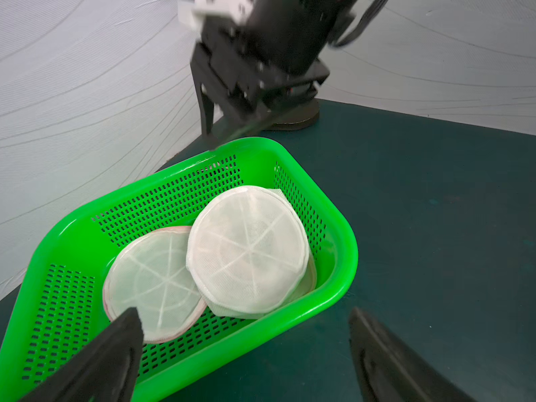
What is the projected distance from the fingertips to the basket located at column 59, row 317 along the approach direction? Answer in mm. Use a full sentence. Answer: In the pointing direction, the distance still to close between the jaws and the basket located at column 59, row 317 is 120 millimeters.
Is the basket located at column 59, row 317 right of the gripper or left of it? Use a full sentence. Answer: To line up with the basket located at column 59, row 317, the gripper must shift left.
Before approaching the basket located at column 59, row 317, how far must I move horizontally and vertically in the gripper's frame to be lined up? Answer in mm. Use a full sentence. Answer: Aligning the claw with the basket located at column 59, row 317 in the end effector's frame takes 229 millimeters left and 163 millimeters down.
